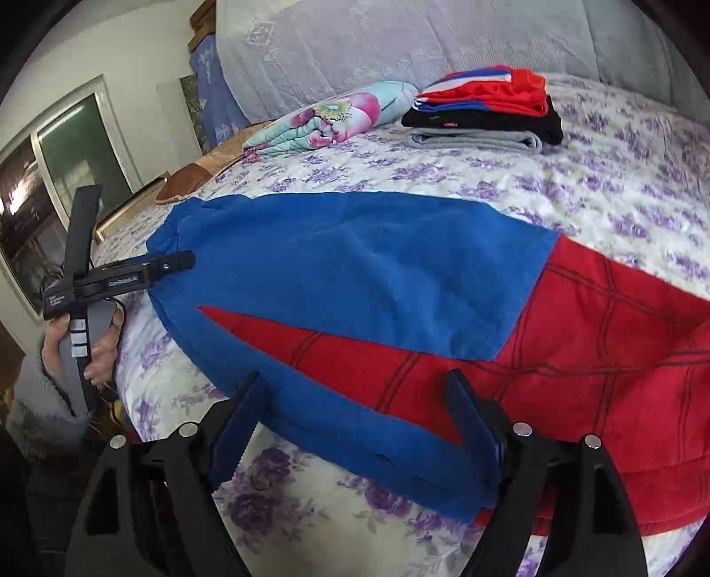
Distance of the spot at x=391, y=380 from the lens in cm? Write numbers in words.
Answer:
eleven centimetres
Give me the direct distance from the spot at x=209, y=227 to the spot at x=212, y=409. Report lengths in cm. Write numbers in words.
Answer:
twenty-five centimetres
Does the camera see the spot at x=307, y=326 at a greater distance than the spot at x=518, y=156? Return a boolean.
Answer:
false
